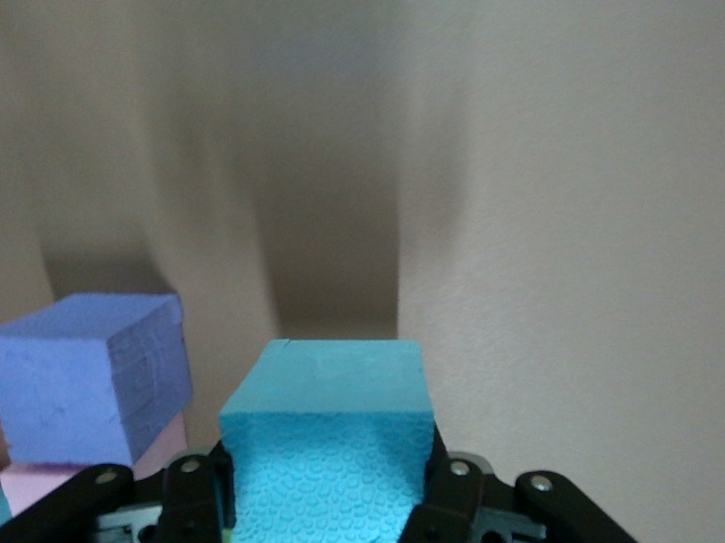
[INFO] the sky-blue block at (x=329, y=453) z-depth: 4.6 in
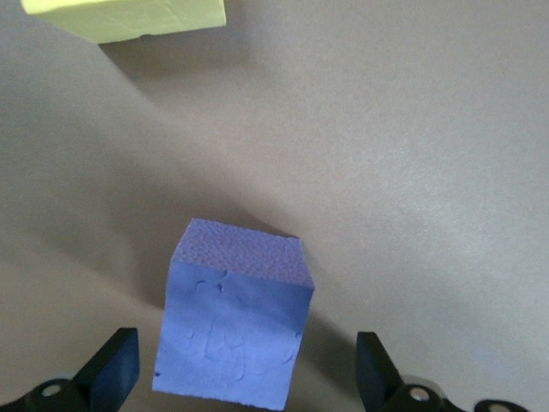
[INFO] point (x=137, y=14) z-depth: 5.4 in
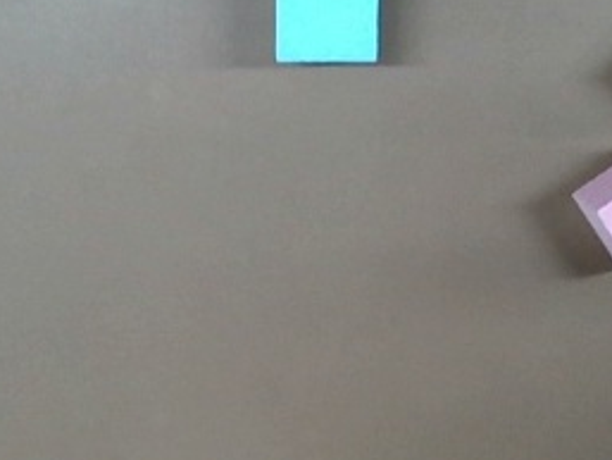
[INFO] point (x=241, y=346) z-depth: 25.2 in
